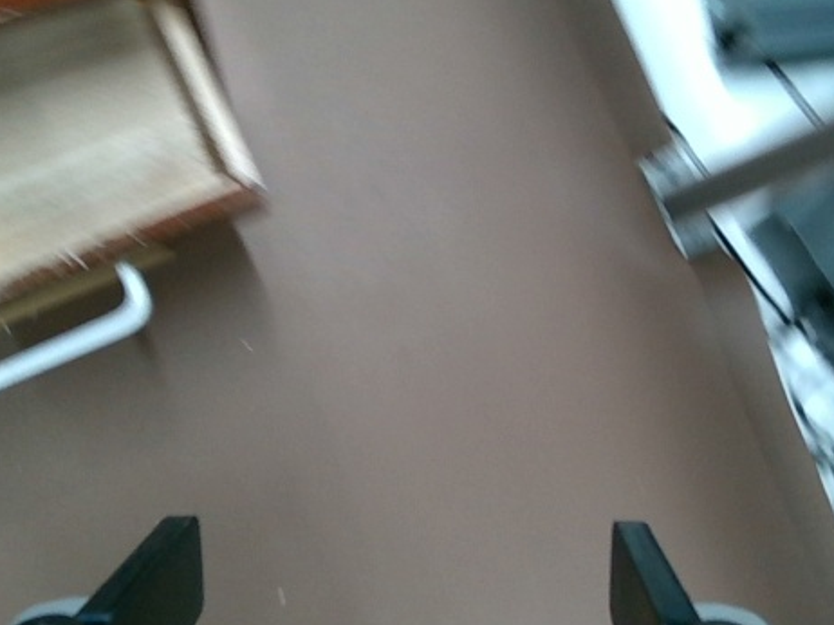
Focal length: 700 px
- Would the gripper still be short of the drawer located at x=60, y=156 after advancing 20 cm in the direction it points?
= Yes.
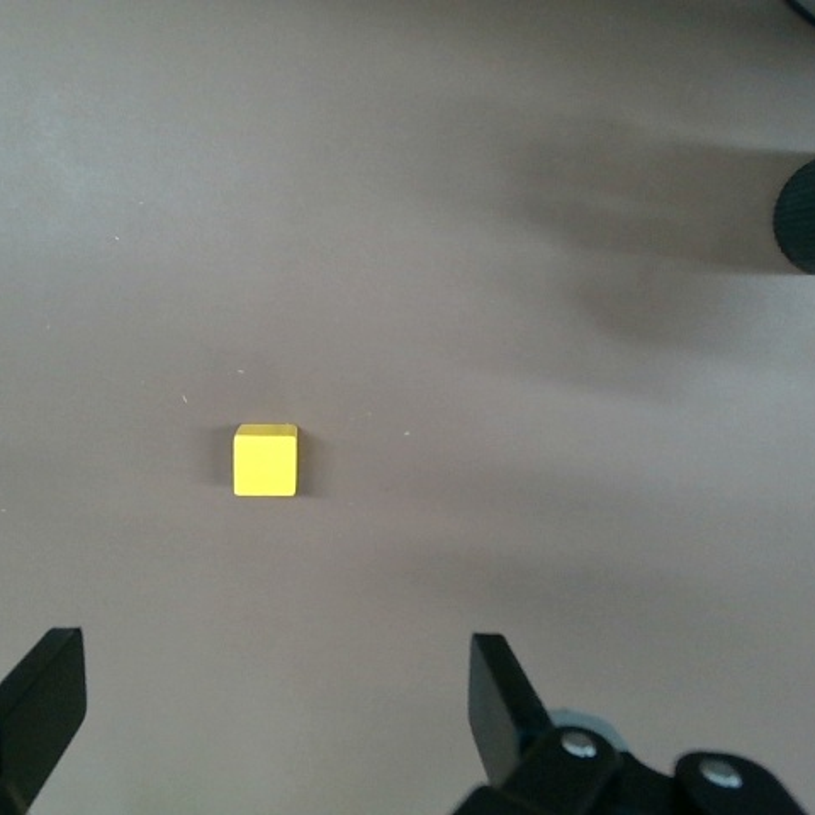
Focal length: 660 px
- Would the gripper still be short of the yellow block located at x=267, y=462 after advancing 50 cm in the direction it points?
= No.
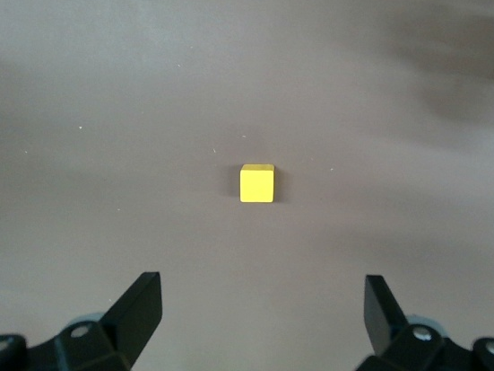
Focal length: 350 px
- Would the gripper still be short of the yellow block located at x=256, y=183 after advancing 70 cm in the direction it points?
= No.
